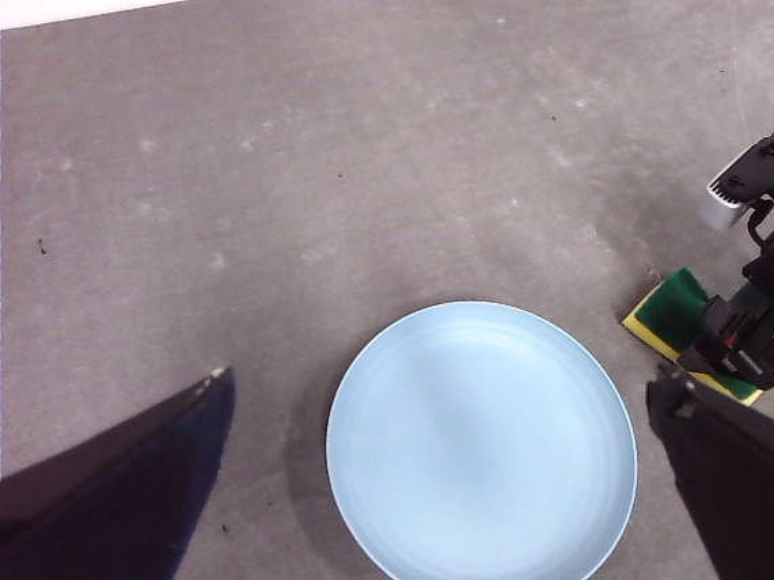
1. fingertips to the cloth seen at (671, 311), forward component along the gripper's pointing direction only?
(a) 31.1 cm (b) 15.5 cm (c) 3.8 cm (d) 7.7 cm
a
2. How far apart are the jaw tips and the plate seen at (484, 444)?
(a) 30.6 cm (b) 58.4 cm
a
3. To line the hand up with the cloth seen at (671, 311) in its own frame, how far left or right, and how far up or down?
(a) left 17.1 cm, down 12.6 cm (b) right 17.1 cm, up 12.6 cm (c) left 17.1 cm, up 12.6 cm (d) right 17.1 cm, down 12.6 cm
d
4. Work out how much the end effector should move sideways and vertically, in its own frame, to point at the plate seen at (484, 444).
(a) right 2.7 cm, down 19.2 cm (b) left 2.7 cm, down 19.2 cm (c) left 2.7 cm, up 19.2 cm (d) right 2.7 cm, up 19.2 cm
a
